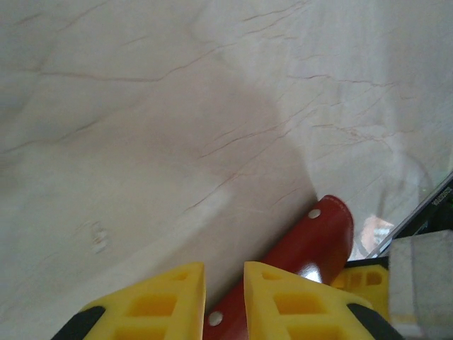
By how much, and which way, is the card holder at (311, 241) off to the side of the gripper? Round it. Write numbers in words.
Right five centimetres

What forward advance puts the fingertips level with the card holder at (311, 241)? Round it. Write numbers in words.
Five centimetres

